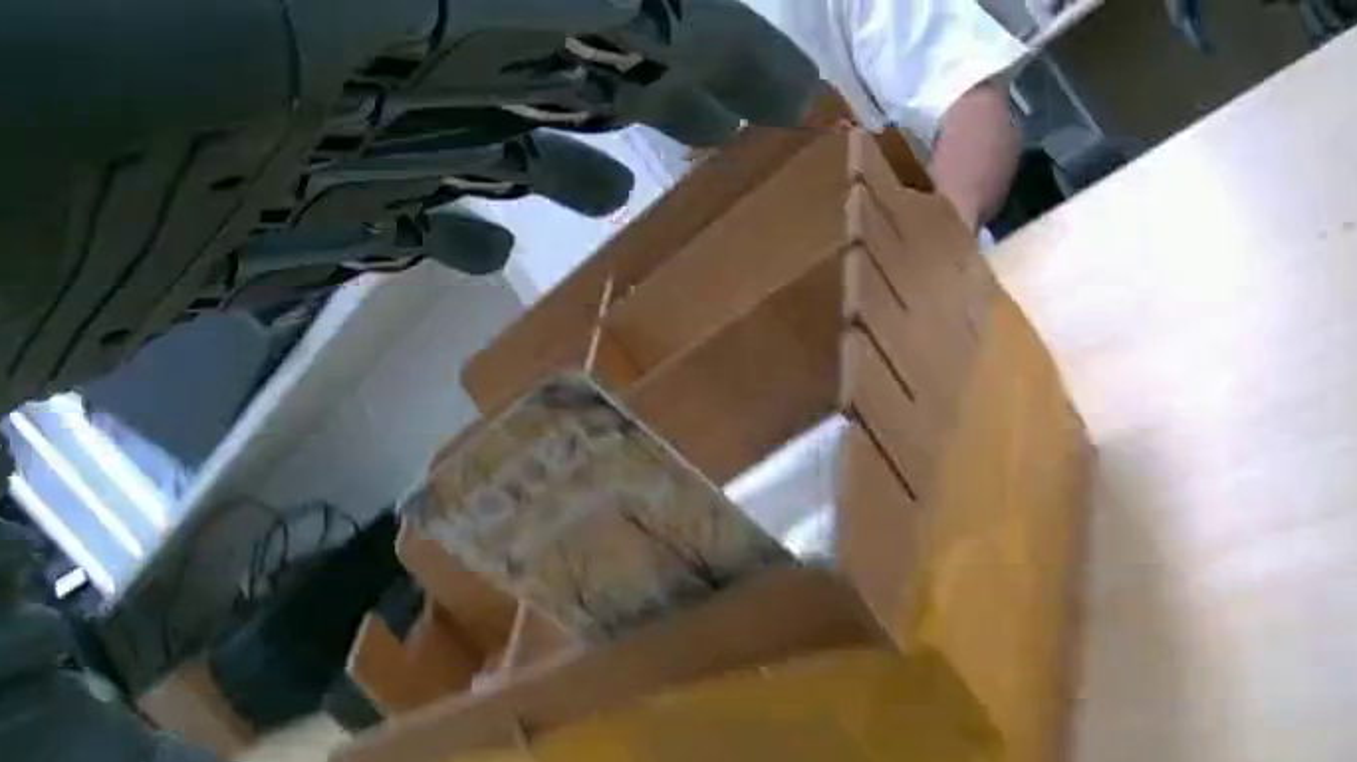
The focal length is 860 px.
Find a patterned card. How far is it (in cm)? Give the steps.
Pixel: (586, 507)
Endpoints: (468, 425), (673, 606)
Span in pixels = sqrt((673 - 468)**2 + (606 - 425)**2) = 273 px
Physical span ~ 4.8 cm
Distance = focal length * physical span / span in pixels = 860 * 4.8 / 273 = 15.1 cm
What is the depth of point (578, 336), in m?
0.29
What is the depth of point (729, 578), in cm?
14.2
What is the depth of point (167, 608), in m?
0.89
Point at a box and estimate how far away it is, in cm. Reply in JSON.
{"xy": [963, 598], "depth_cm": 13.9}
